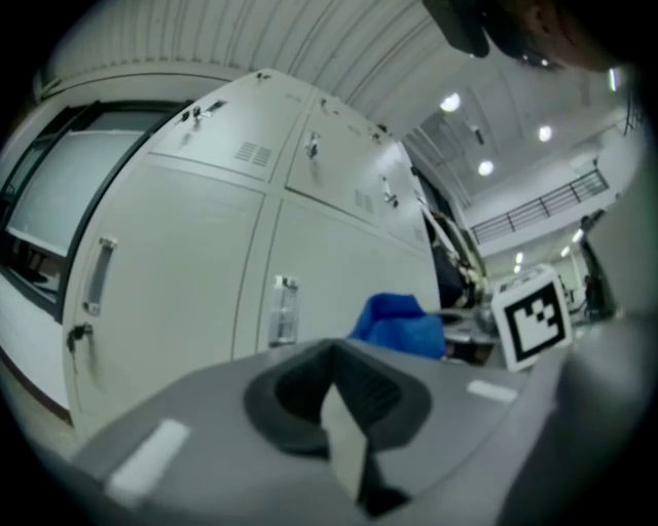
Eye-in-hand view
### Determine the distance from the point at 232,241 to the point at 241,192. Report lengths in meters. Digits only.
0.093

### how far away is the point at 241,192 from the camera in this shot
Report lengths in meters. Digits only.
0.230

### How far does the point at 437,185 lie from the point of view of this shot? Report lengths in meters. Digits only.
3.978

